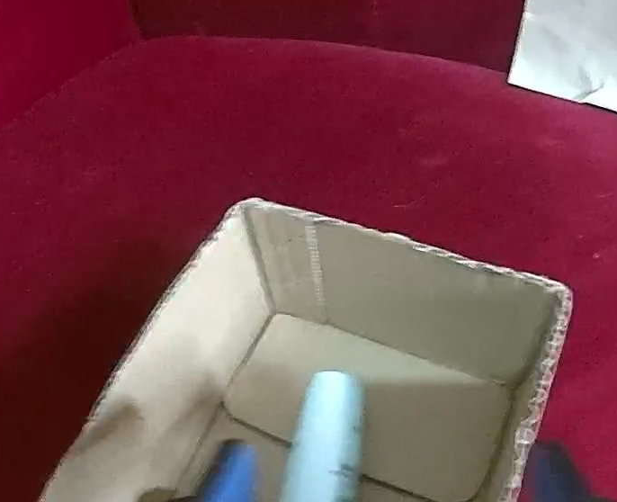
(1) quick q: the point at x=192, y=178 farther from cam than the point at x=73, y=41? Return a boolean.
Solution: false
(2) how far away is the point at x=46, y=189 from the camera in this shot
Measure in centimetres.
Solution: approximately 35.6 centimeters
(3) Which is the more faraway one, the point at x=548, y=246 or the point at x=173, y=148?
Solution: the point at x=173, y=148
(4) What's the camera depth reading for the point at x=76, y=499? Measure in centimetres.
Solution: approximately 14.9 centimeters
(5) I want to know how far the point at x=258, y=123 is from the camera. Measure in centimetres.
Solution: approximately 36.2 centimeters
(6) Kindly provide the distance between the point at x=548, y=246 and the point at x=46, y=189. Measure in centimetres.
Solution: approximately 32.1 centimeters
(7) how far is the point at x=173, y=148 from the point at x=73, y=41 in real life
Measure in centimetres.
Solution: approximately 23.6 centimeters
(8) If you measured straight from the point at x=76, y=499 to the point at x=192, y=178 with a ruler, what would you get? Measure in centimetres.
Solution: approximately 21.8 centimeters
